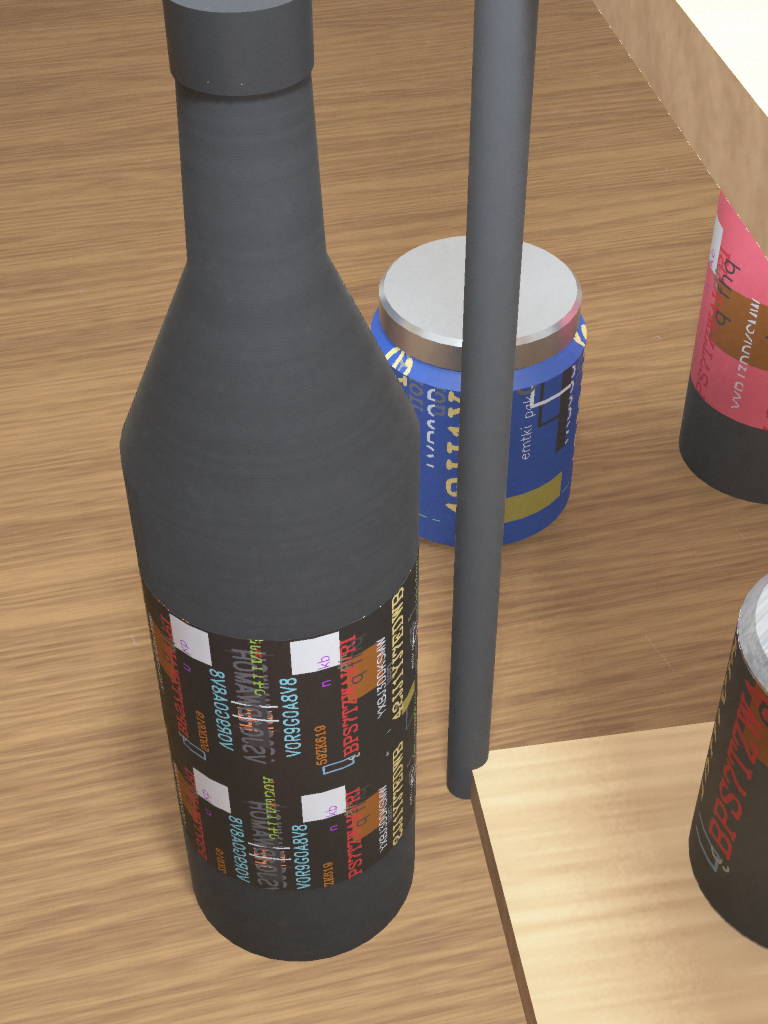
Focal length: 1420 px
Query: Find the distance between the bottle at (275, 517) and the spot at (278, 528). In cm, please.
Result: 0.3 cm
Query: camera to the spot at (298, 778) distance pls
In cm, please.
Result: 39.4 cm
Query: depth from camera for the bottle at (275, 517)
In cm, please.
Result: 33.1 cm
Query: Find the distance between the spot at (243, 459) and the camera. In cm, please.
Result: 32.7 cm
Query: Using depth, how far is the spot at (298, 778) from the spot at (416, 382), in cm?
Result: 19.9 cm
